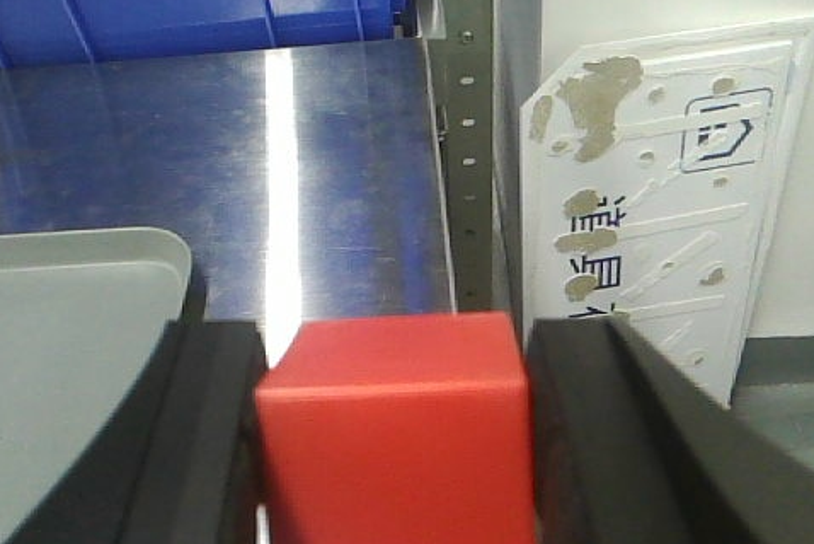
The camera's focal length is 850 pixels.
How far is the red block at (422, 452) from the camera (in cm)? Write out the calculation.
Physical span: about 3.1 cm
Opposite edges: (265, 459), (530, 448)
Apparent span = sqrt((530 - 265)^2 + (459 - 448)^2) = 265 px
Distance from the camera = focal length * physical span / apparent span = 850 * 3.1 / 265 = 9.9 cm
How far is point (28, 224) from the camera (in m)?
0.464
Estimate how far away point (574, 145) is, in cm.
89.2
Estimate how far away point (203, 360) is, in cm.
10.1
